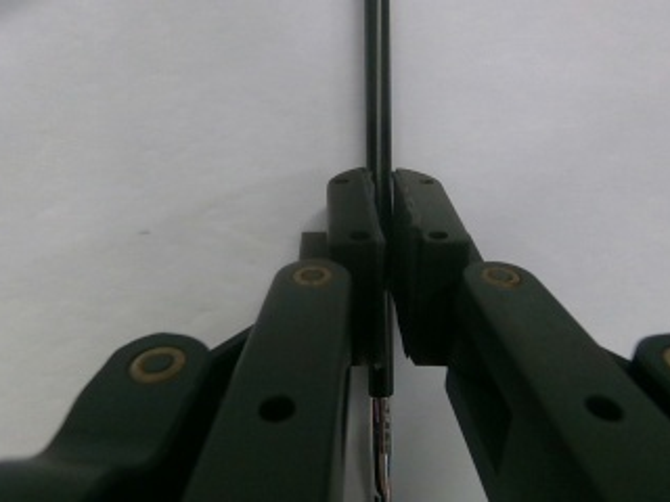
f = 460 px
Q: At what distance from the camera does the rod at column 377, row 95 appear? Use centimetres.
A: approximately 10.8 centimetres
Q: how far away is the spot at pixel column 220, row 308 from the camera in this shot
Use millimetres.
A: approximately 106 millimetres
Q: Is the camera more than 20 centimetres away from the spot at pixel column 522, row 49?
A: nope
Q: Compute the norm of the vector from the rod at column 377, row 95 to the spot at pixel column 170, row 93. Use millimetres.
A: approximately 48 millimetres
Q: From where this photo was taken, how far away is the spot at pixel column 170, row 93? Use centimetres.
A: approximately 10.5 centimetres
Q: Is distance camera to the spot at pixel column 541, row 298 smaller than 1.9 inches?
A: nope
